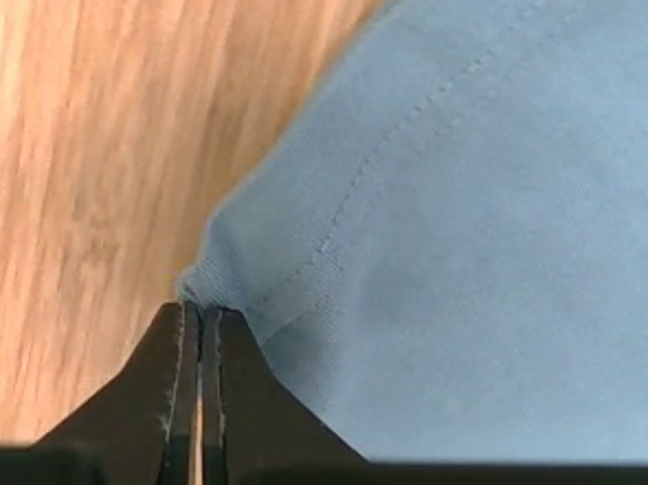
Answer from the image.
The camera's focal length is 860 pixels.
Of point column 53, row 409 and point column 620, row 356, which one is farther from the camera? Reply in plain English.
Point column 620, row 356 sits farther back.

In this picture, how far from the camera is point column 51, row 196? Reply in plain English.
The depth is 5.4 inches.

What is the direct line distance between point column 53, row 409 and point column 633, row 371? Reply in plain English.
Straight line: 4.7 inches.

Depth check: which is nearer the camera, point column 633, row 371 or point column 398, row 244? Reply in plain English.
point column 398, row 244

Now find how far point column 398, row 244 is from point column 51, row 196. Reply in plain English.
Just about 2.5 inches.

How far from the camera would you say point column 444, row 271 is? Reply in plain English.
It's 6.6 inches away.

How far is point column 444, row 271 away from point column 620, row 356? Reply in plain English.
Estimated: 1.8 inches.

